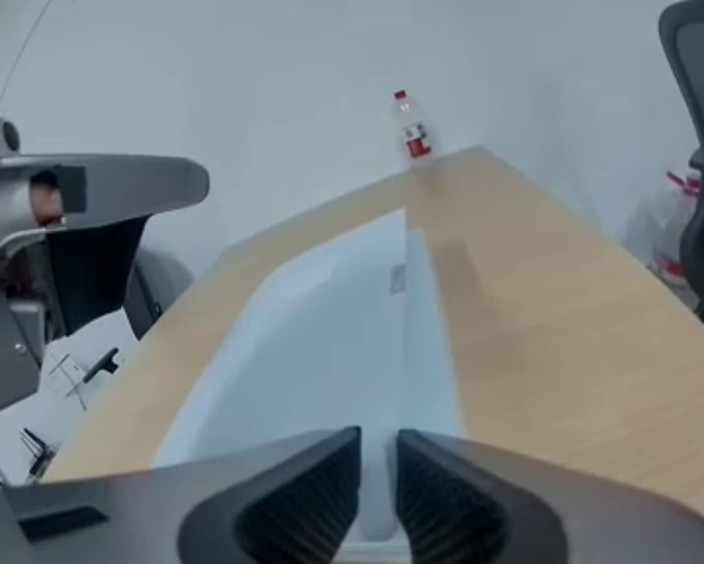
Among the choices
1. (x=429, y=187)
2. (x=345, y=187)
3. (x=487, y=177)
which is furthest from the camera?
(x=345, y=187)

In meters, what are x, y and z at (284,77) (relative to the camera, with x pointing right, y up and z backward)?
(-0.218, 0.623, -0.797)

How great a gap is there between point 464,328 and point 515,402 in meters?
0.092

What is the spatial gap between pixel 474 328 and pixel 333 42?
89.3 cm

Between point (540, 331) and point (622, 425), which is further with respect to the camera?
point (540, 331)

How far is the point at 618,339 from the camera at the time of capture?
0.172m

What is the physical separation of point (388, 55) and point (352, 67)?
10.8cm

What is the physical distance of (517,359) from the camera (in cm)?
20.9

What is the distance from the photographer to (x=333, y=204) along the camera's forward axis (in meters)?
0.919

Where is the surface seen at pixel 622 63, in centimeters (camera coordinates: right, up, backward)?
(83.1, 69.8, -57.2)

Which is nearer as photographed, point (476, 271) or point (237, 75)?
point (476, 271)

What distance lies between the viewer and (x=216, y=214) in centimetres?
108.7

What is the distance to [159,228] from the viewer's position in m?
1.160

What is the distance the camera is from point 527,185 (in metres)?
0.455

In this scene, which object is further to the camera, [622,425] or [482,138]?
[482,138]

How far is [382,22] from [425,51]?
0.150 metres

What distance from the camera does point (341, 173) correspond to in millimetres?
940

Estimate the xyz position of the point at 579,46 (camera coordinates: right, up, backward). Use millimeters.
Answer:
(664, 718, -589)

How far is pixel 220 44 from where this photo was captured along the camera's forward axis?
2.478 feet

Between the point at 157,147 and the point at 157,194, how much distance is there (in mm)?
1149

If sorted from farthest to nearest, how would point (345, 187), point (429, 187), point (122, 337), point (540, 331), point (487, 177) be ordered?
point (122, 337) → point (345, 187) → point (429, 187) → point (487, 177) → point (540, 331)

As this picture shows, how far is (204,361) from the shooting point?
0.454m

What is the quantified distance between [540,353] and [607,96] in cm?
102.0
